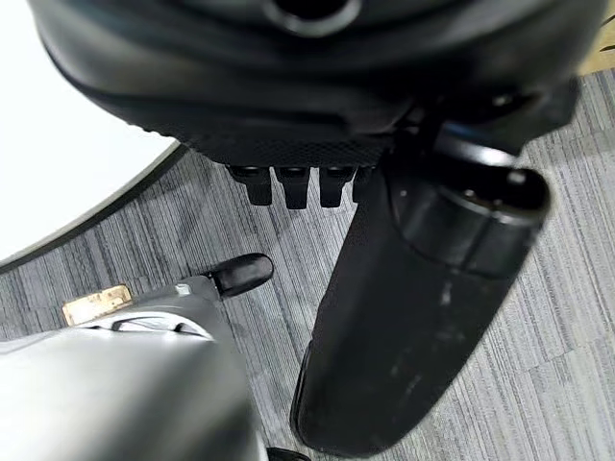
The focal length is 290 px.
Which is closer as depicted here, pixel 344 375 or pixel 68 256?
pixel 344 375

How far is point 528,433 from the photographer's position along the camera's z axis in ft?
2.284

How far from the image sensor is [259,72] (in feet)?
0.149

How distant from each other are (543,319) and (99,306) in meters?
0.996

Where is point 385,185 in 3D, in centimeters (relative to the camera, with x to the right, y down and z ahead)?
(1.2, -1.1, 5.7)

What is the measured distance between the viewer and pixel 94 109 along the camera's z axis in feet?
0.756

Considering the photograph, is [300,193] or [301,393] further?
[300,193]

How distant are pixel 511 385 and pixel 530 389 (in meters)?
0.054

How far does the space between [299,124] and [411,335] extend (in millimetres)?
49

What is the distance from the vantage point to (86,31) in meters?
0.043

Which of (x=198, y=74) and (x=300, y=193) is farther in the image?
(x=300, y=193)

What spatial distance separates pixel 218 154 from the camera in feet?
0.268

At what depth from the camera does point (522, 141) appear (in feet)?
0.171

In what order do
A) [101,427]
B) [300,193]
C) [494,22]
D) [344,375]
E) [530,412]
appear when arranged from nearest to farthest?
1. [494,22]
2. [344,375]
3. [101,427]
4. [300,193]
5. [530,412]

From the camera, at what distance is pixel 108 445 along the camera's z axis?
109 mm

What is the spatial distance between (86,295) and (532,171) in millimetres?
723

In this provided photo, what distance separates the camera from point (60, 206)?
22.2cm

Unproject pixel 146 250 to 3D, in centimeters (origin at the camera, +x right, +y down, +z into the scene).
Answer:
(-35.5, 1.4, 58.3)

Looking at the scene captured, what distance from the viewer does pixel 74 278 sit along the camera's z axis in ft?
1.843

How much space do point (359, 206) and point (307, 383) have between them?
0.054m

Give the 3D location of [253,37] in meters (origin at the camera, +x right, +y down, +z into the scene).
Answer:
(-0.010, -0.029, 0.041)

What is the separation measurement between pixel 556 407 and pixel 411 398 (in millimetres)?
925

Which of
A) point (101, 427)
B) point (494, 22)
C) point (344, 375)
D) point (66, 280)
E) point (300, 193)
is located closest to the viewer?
point (494, 22)
